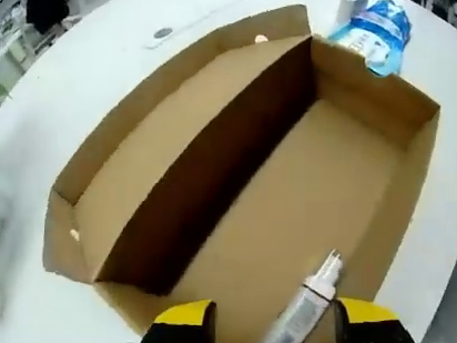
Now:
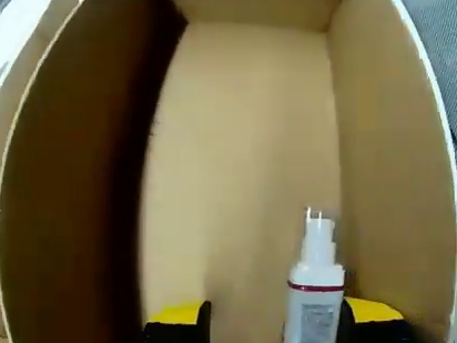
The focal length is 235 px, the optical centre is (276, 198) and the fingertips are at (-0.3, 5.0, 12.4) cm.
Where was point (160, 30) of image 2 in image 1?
[300, 94]
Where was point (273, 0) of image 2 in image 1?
[377, 114]
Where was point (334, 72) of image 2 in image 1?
[392, 181]
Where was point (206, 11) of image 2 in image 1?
[334, 98]
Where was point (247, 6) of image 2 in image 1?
[361, 109]
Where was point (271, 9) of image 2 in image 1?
[374, 119]
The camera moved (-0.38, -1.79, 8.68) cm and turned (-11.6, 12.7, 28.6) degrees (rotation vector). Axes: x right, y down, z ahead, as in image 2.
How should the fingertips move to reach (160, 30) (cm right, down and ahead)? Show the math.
Match in image 1: (300, 94)
Lens distortion: too large to triangulate
Estimated depth ≈ 13.5 cm
Right of the camera ≈ -9.4 cm
Down from the camera ≈ -13.5 cm
Offset = (right, down, depth) - fingertips = (-9.4, -13.5, 13.5) - (-0.3, 5.0, 12.4) = (-9.1, -18.5, 1.1) cm
Between the fingers? no
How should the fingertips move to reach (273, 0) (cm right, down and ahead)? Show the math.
Match in image 1: (377, 114)
Lens distortion: too large to triangulate
Estimated depth ≈ 13.4 cm
Right of the camera ≈ -0.3 cm
Down from the camera ≈ -15.3 cm
Offset = (right, down, depth) - fingertips = (-0.3, -15.3, 13.4) - (-0.3, 5.0, 12.4) = (0.0, -20.3, 1.0) cm
Between the fingers? no
